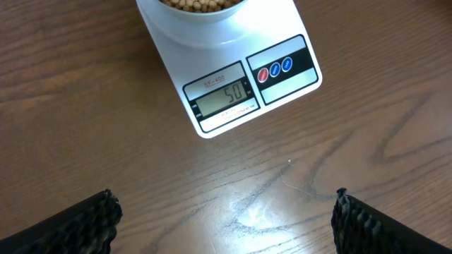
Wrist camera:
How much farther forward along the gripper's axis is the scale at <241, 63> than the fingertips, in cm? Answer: 17.4 centimetres in the pointing direction.
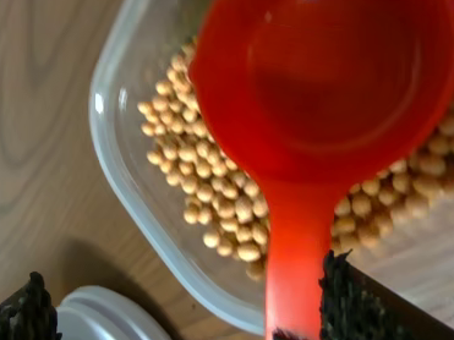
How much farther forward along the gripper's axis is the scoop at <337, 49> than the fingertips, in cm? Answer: 4.3 centimetres in the pointing direction.
